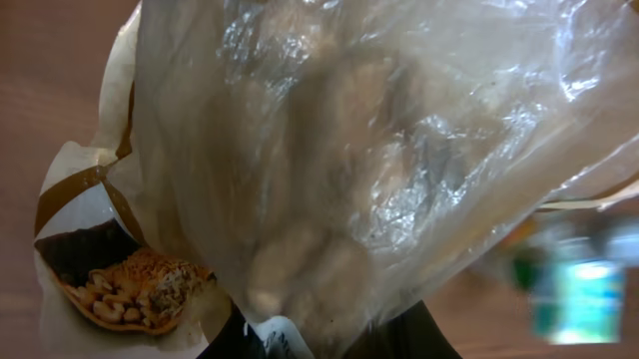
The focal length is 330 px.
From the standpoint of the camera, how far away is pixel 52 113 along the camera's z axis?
0.255 metres

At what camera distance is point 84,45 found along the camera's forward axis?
0.258 m

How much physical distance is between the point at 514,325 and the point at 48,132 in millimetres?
504

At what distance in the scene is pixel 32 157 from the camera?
0.254 metres

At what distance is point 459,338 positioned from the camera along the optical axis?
0.358m

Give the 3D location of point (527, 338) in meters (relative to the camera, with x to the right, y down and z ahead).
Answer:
(0.245, 0.188, 0.381)

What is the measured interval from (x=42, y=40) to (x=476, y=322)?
0.490m

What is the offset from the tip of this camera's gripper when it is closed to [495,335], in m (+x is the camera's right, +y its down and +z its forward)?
(0.202, 0.145, 0.274)

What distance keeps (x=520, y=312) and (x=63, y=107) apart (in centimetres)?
50.4

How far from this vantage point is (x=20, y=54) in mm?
248

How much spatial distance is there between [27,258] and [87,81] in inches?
5.92

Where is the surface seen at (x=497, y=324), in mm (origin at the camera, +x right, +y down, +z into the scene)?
(203, 166, 369)

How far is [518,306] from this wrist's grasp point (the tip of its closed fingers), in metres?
0.381

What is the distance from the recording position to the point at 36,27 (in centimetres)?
25.0

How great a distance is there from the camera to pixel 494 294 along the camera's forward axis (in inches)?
14.42

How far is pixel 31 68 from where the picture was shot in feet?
0.822

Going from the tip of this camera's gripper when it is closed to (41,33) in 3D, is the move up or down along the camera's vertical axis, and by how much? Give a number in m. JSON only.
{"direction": "up", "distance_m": 0.149}

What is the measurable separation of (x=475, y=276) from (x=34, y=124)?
43.9cm

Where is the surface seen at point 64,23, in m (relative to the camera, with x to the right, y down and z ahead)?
(-0.203, -0.125, 0.254)

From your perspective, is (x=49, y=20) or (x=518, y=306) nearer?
(x=49, y=20)

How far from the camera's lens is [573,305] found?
25.3 centimetres

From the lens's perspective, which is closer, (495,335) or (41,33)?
(41,33)

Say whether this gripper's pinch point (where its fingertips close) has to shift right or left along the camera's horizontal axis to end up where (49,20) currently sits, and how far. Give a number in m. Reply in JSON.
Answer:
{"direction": "left", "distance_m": 0.212}

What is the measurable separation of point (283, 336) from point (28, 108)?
30.4cm
